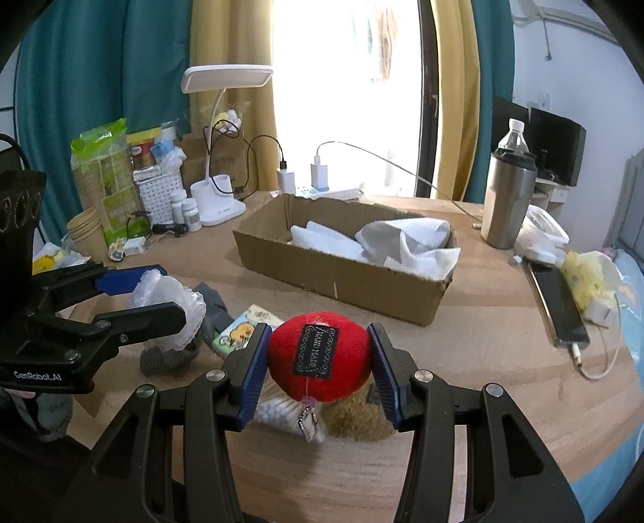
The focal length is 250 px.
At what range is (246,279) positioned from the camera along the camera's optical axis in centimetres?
32.7

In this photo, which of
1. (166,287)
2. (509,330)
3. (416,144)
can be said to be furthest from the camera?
(416,144)

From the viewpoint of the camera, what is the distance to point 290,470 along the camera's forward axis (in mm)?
138

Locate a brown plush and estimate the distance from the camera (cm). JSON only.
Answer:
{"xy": [358, 419], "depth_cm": 14.8}

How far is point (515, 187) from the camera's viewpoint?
280mm

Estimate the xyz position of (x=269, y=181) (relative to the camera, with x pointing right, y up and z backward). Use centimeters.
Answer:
(-13.8, 23.1, -66.4)

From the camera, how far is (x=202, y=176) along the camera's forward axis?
50.9 centimetres

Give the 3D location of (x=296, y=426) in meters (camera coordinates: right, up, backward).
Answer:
(-0.015, -0.115, -0.148)

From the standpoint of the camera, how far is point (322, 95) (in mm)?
1560

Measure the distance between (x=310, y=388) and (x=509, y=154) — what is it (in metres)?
0.411

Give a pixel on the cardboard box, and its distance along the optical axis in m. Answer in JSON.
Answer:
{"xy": [342, 277], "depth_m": 0.253}

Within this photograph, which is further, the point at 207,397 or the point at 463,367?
the point at 463,367

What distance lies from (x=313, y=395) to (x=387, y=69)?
178.9 cm

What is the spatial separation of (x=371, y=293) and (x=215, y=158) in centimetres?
47.2

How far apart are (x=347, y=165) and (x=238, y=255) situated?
198.5 centimetres

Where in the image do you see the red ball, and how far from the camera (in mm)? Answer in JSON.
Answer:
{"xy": [319, 357], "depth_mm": 100}

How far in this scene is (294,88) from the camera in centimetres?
158.1

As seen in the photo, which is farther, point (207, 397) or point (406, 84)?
point (406, 84)

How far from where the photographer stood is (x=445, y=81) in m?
0.685

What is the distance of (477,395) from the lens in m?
0.064
